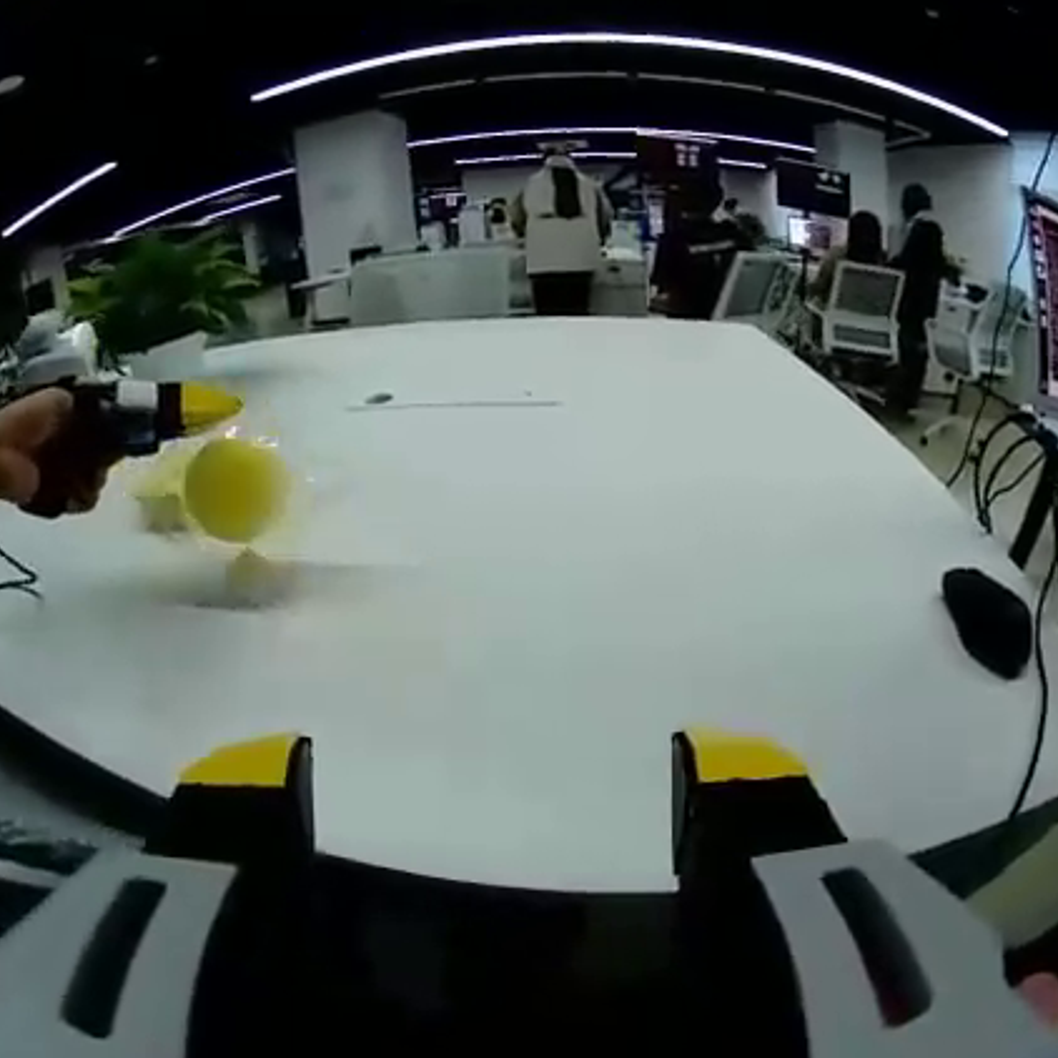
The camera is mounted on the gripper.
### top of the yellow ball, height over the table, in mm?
101

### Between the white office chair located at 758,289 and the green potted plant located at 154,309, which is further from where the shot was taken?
white office chair

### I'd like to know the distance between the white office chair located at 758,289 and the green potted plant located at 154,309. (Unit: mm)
2034

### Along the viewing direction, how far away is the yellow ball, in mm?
341

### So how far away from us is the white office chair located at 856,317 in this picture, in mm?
2056

